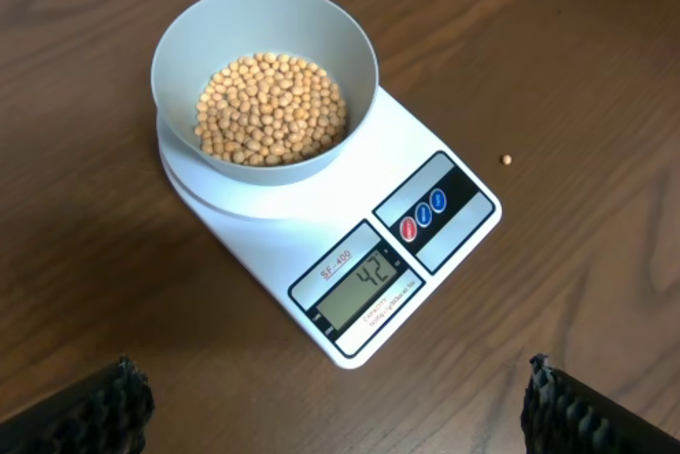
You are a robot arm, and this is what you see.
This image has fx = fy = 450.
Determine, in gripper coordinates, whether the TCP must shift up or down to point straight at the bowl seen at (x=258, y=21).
Up.
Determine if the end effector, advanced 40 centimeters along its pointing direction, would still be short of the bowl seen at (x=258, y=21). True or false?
False.
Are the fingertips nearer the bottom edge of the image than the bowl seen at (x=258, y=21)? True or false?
True.
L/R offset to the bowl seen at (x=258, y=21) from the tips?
Left 5.1 centimeters.
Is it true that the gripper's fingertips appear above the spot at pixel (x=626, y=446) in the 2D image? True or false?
True.
